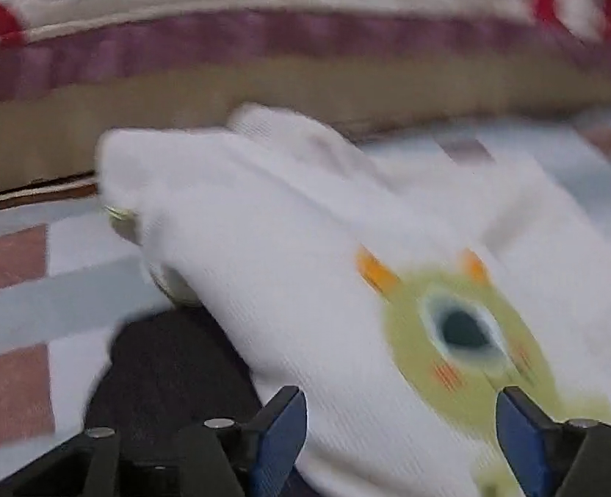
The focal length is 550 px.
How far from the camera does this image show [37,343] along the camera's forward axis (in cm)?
33.7

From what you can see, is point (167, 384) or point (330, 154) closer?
point (167, 384)

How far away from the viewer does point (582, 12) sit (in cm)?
49.2

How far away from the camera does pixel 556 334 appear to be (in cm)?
31.1

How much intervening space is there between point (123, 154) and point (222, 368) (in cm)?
17.9

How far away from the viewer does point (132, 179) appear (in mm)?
390

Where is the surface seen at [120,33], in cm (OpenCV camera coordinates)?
(-15.1, -16.9, 40.0)

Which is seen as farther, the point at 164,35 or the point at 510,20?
the point at 510,20

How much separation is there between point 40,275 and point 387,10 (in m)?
0.36

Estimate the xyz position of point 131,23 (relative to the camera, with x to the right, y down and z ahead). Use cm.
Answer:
(-14.3, -17.7, 39.8)

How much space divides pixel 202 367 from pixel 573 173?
403 mm

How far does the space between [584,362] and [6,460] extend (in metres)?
0.35

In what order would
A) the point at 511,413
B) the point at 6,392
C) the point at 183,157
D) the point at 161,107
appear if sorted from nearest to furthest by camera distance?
1. the point at 511,413
2. the point at 6,392
3. the point at 183,157
4. the point at 161,107

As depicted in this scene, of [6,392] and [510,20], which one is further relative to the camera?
[510,20]

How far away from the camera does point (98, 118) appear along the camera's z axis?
44.2 centimetres

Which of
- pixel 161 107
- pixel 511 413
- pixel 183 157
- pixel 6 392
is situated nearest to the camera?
pixel 511 413

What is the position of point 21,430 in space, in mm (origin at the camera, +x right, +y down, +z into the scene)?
(-174, 104, 287)

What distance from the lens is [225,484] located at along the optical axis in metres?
0.08

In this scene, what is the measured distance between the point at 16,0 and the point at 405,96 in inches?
14.49

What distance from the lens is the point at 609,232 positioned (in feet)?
1.42

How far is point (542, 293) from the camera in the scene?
342mm

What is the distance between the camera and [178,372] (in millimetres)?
324

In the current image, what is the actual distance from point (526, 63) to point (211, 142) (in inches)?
14.05
